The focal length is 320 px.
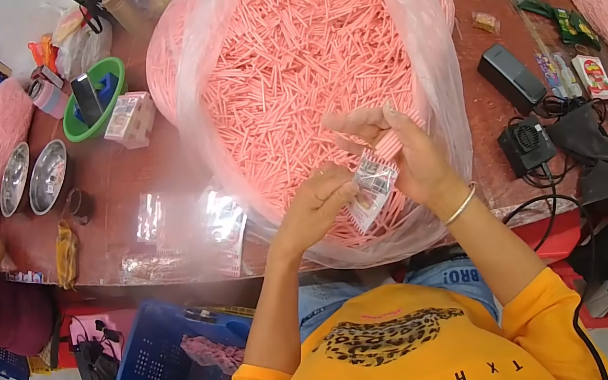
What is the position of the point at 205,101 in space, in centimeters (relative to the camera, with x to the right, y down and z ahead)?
(-16.6, -14.5, 50.5)

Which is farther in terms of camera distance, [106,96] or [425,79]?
[106,96]

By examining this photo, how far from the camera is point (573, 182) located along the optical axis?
0.41 metres

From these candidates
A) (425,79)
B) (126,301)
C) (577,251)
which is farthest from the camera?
(126,301)

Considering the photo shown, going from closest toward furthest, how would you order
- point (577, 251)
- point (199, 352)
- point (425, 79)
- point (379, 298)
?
point (425, 79) < point (379, 298) < point (199, 352) < point (577, 251)

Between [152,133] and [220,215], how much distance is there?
28.2cm

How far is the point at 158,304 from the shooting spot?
736 millimetres

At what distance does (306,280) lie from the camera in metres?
0.63

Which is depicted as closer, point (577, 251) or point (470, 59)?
point (470, 59)

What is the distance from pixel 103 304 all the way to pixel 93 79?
3.893 feet

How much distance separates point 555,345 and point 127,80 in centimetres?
100.2

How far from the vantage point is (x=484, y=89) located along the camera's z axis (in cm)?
48.9

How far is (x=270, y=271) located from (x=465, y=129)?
1.091ft

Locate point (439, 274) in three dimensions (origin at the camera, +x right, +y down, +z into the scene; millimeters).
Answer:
(260, 168, 569)

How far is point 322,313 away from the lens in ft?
1.91

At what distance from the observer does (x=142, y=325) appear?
2.304 ft

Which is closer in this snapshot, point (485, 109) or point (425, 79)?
point (425, 79)

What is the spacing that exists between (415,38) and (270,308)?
1.385ft

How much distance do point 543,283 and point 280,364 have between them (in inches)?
13.36

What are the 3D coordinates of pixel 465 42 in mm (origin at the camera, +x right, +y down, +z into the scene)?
(314, -289, 522)

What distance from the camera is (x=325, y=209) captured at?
0.37 m

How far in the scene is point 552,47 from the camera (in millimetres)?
471

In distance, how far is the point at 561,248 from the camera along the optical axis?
1.913ft
